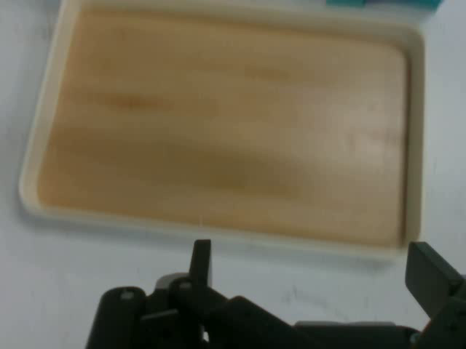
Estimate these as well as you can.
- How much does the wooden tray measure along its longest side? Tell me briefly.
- Probably 29.5 cm.
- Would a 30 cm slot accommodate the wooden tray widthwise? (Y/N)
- Y
